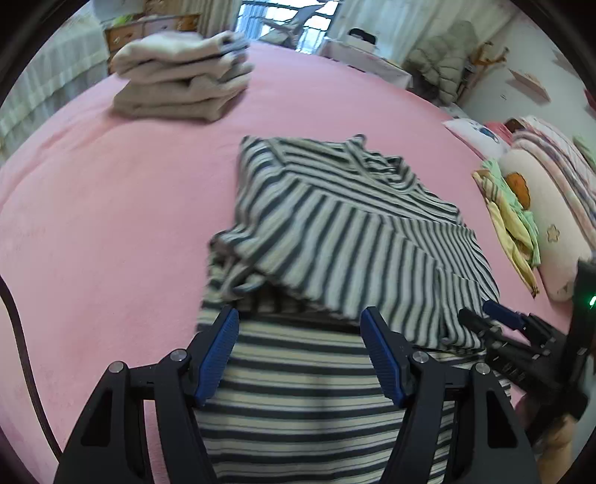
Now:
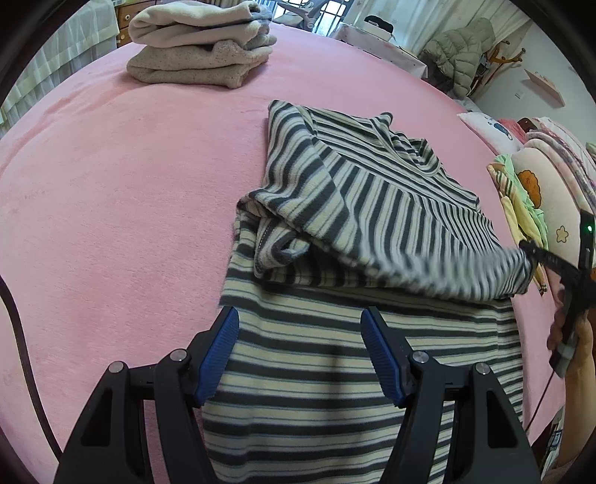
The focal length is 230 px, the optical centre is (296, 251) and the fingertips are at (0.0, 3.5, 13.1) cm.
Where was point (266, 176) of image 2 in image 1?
[234, 215]
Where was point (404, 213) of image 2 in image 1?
[371, 238]
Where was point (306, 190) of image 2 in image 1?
[261, 231]
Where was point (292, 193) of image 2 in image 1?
[251, 233]
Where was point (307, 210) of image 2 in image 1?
[259, 250]
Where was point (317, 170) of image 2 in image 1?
[275, 209]
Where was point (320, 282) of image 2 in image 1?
[283, 310]
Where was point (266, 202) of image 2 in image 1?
[226, 243]
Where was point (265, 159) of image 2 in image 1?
[235, 198]
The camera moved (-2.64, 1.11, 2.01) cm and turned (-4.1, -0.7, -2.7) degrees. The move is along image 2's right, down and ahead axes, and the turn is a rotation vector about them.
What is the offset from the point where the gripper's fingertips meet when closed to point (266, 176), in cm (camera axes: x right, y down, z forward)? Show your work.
Match in image 1: (234, 215)
Lens distortion: small
With the camera's turn undone = (234, 215) rotated by (4.1, 0.7, 2.7) degrees = (238, 195)
Parallax in x = 238 − 266 = -28 px
Pixels from centre = 238 − 296 = -58 px
Depth = (focal length × move right − pixels from centre × move ahead) ÷ parallax = (230 × (-2.64) − (-58) × 2.01) ÷ (-28) = (-607.2 − (-116.58)) ÷ (-28) = -490.62 ÷ (-28) = 17.5 cm
Right of the camera ≈ -2.4 cm
Down from the camera ≈ -6.0 cm
Offset = (right, down, depth) − fingertips = (-2.4, -6.0, 17.5) − (0.0, 3.5, 13.1) = (-2.4, -9.5, 4.4) cm
Between the fingers? no
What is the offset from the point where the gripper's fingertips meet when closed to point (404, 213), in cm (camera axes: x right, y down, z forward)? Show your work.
Match in image 1: (371, 238)
Lens distortion: too large to triangulate
Depth by eye ≈ 22.1 cm
Right of the camera ≈ 11.4 cm
Down from the camera ≈ -4.0 cm
Offset = (right, down, depth) − fingertips = (11.4, -4.0, 22.1) − (0.0, 3.5, 13.1) = (11.4, -7.5, 9.0) cm
Between the fingers? no
